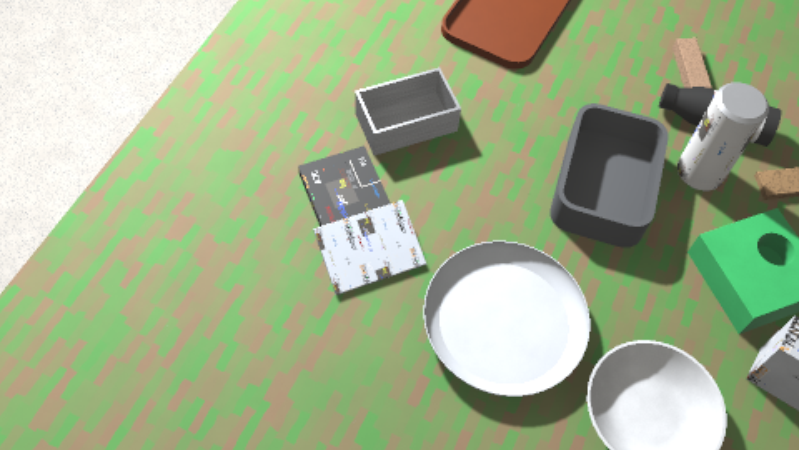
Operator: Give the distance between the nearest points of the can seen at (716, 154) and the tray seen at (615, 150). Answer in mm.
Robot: around 23mm
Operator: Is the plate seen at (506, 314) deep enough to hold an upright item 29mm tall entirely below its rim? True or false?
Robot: false
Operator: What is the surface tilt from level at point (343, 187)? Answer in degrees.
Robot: around 0°
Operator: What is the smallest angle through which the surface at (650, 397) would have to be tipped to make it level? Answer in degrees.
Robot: around 0°
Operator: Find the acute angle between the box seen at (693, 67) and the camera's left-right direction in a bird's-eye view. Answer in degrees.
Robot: around 87°
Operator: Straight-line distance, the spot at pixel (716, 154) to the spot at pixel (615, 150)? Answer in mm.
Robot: around 119mm
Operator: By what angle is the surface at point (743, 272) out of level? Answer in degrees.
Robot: around 0°
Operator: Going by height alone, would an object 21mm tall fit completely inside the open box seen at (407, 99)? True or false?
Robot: true
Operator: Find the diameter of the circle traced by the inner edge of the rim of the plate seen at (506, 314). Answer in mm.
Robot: around 164mm
